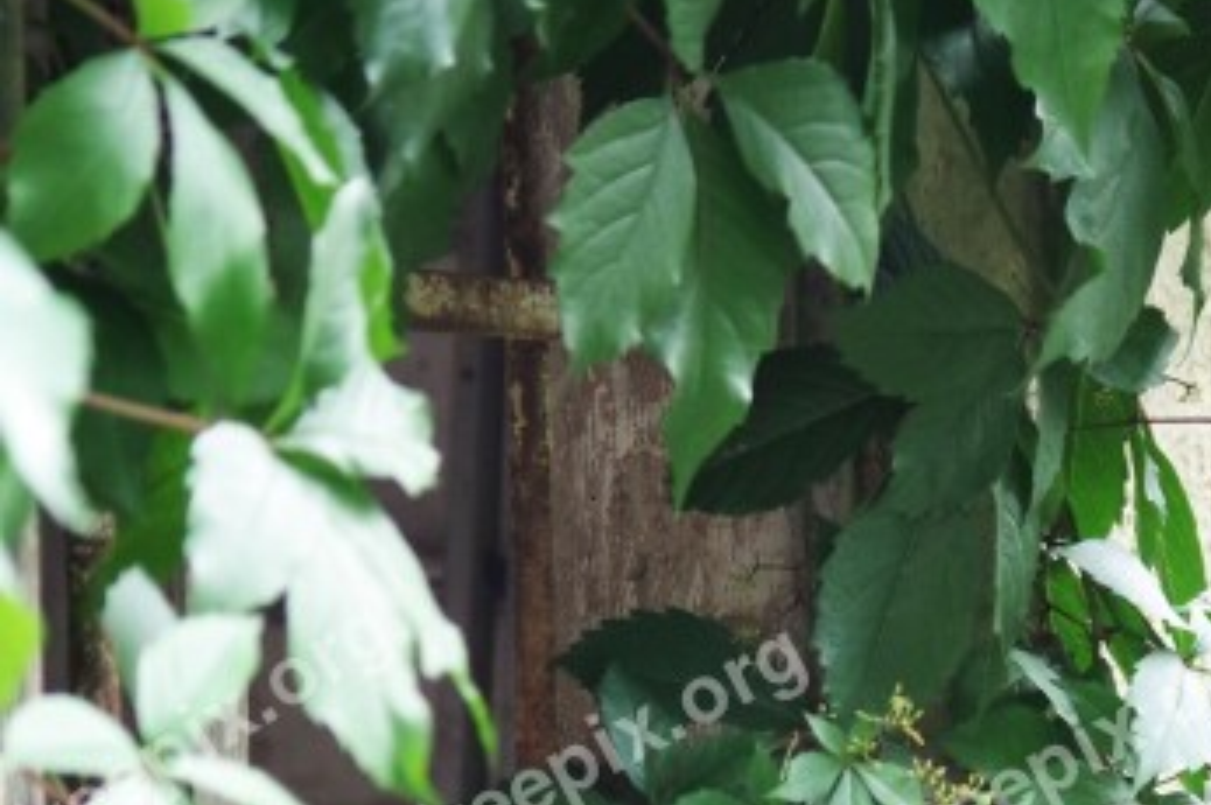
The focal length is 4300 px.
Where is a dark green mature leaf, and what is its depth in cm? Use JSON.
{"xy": [323, 586], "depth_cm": 125.1}
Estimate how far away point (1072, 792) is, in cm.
182.0
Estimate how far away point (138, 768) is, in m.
1.200
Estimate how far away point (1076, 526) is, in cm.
194.5
